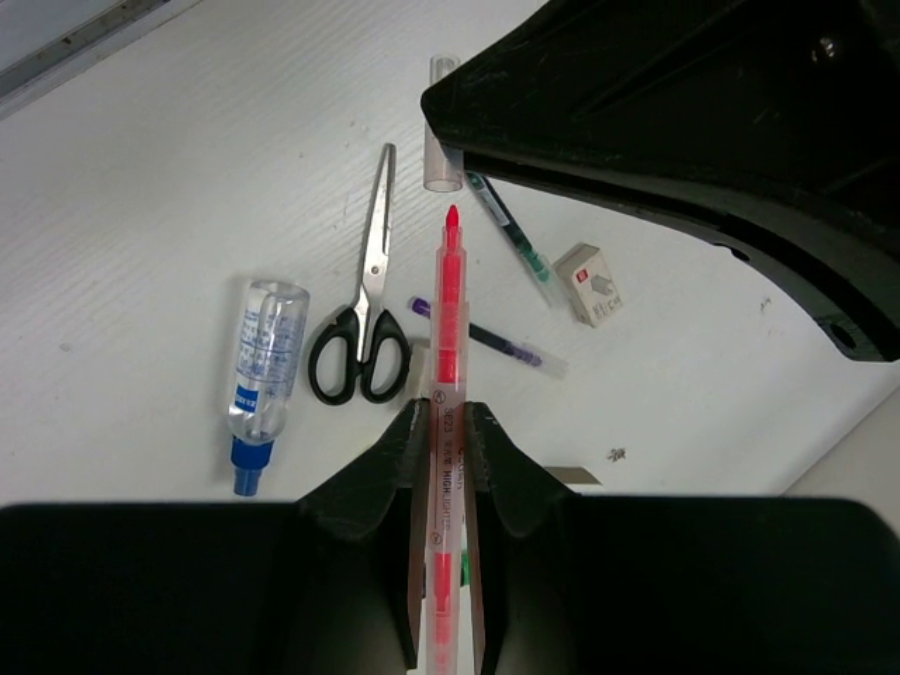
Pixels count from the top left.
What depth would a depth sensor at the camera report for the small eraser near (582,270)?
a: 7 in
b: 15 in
b
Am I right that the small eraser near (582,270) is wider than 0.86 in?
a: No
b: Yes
b
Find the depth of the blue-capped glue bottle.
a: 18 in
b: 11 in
b
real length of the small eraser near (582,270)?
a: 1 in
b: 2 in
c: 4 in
b
